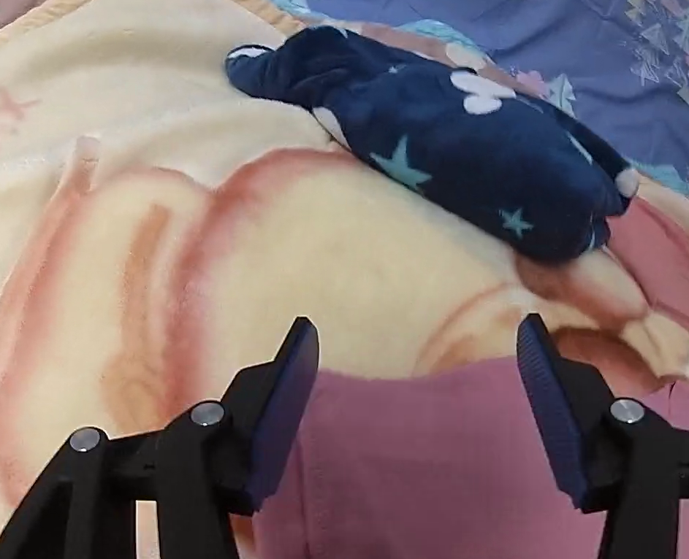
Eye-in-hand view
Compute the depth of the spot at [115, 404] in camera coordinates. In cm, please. Approximately 16.2 cm.
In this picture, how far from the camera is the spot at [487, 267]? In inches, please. The spot at [487, 267] sits about 12.0 in away.
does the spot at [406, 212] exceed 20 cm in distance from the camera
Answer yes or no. yes
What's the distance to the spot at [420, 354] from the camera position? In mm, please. I'd say 239 mm.
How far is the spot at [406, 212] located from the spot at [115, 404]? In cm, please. About 22.6 cm.
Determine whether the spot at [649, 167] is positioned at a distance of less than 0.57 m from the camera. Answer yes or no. no
